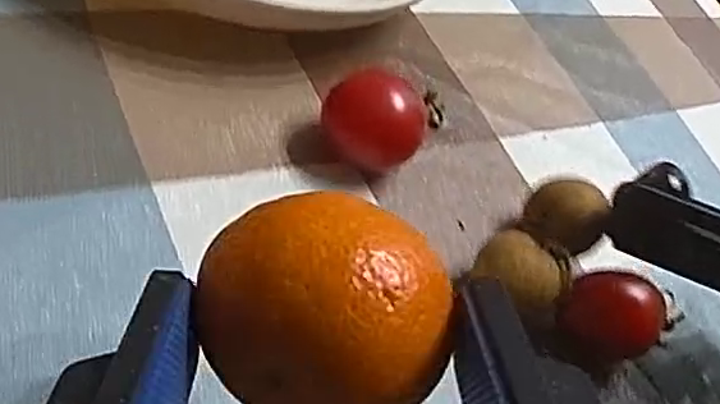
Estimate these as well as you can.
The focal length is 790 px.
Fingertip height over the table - 2.2 in
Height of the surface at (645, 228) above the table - 1.8 in
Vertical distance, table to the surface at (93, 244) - 0.0 in
